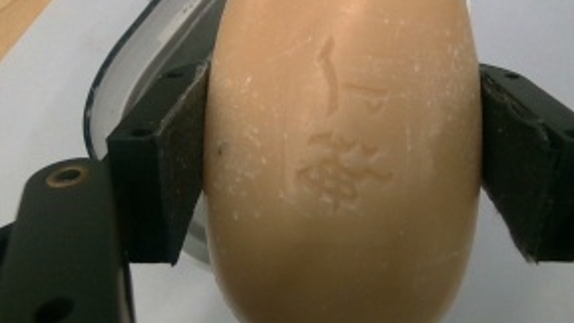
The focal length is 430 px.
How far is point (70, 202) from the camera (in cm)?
6.5
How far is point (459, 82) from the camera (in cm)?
8.4
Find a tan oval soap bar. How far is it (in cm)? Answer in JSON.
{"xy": [343, 110], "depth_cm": 7.5}
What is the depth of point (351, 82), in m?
0.076
